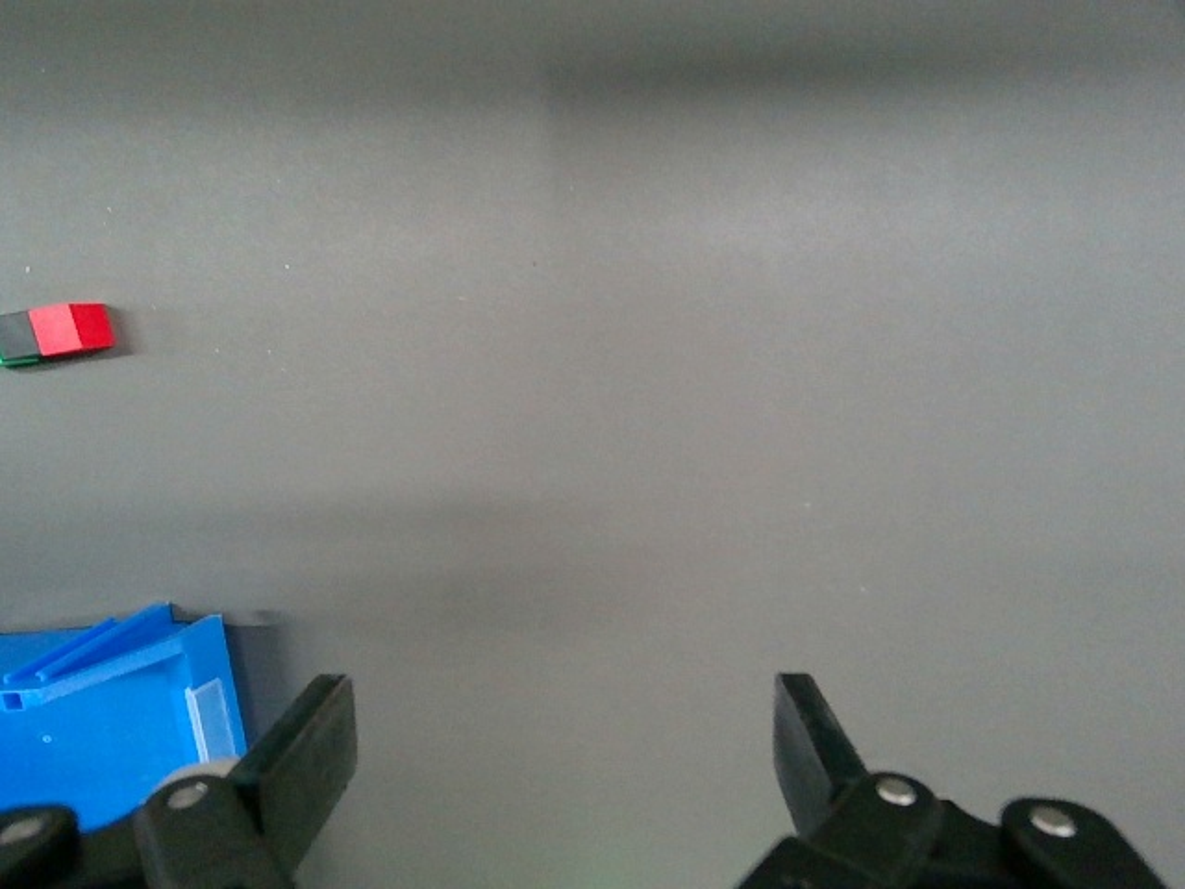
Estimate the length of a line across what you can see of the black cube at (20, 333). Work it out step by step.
True size ≈ 4.4 cm
Endpoints: (20, 312), (20, 365)
Size in pixels = 365 − 312 = 53 px
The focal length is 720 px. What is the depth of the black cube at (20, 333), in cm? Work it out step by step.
Depth = focal length × true size / size in pixels = 720 × 4.4 / 53 = 59.8 cm
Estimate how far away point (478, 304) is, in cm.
56.2
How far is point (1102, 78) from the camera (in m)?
0.503
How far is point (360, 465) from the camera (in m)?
0.595
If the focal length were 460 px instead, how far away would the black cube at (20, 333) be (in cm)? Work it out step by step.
Depth = focal length × true size / size in pixels = 460 × 4.4 / 53 = 38.2 cm
